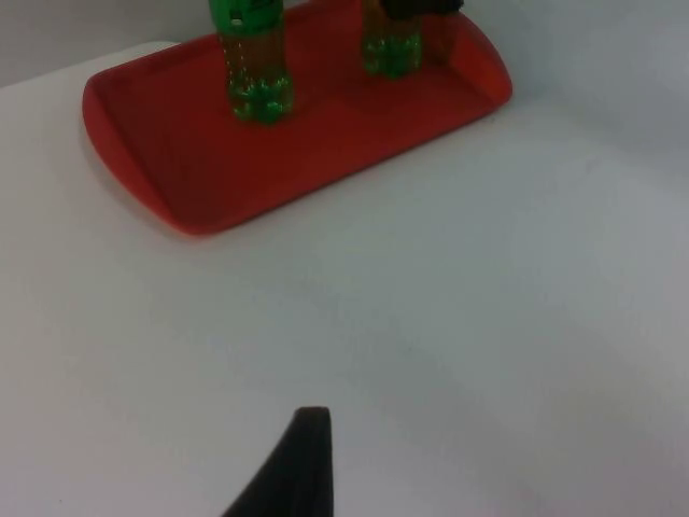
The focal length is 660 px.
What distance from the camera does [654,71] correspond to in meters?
0.664

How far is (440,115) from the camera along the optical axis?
0.618m

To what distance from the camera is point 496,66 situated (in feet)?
2.084

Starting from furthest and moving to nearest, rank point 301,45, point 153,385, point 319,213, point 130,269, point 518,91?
1. point 301,45
2. point 518,91
3. point 319,213
4. point 130,269
5. point 153,385

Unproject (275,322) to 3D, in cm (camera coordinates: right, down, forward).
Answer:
(-5.3, 3.7, 47.3)

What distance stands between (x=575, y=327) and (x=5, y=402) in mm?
388

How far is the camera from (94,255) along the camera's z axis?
0.517m

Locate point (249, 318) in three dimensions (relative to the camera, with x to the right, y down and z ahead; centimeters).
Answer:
(-7.2, 3.5, 47.6)

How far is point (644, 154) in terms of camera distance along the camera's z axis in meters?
0.585

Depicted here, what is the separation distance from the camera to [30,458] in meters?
0.410

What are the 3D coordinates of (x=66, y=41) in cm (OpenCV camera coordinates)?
(-28.5, -23.1, 67.3)

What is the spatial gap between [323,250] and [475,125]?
0.206 m

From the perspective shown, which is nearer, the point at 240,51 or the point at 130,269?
the point at 130,269

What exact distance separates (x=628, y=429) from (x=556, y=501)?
0.233 feet

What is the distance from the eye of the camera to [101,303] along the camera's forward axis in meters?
0.487

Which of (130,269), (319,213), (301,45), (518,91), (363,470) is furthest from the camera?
(301,45)

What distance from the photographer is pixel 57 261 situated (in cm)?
51.4

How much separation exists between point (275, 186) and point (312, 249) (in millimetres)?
74

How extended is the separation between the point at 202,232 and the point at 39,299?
128mm

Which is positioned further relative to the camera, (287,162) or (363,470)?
(287,162)

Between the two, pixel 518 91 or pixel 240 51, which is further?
pixel 518 91

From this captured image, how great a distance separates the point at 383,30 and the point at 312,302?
294mm

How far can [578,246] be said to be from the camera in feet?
1.697
